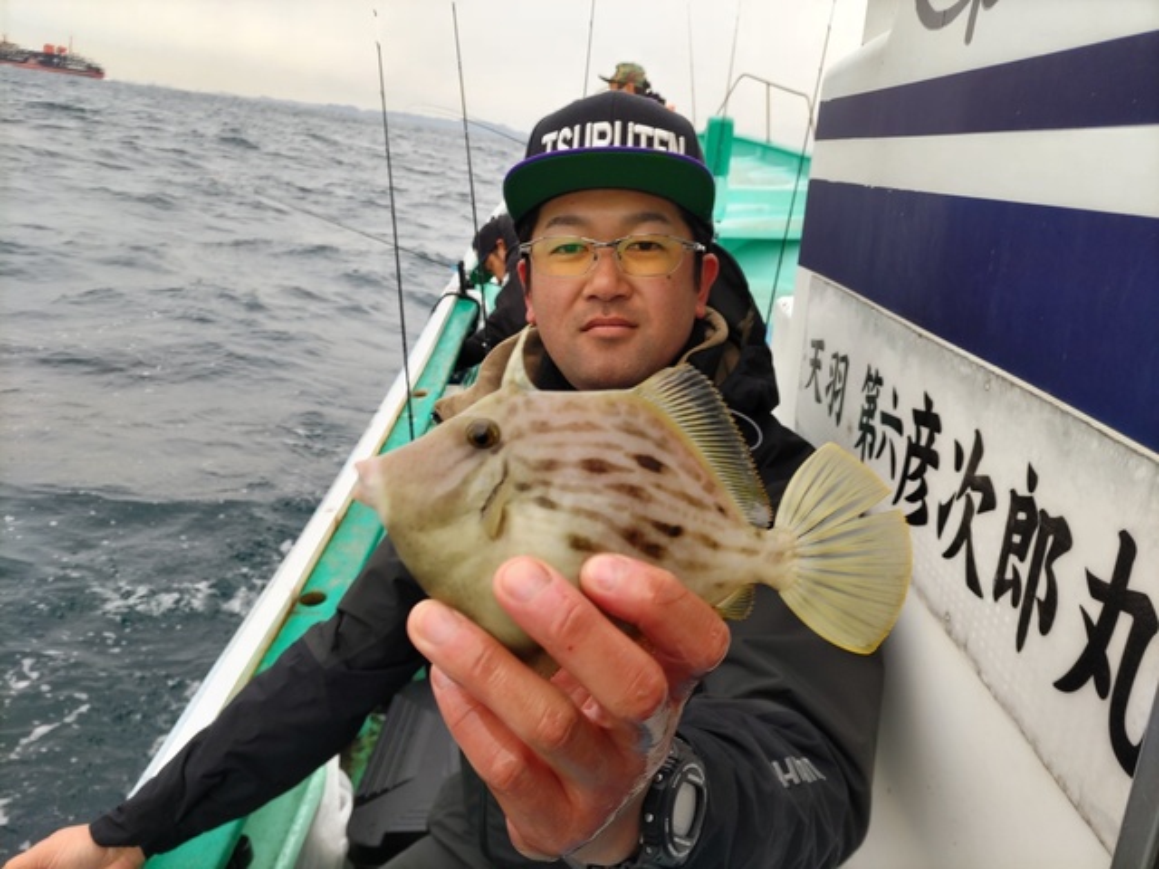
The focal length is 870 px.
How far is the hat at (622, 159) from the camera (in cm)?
79.2
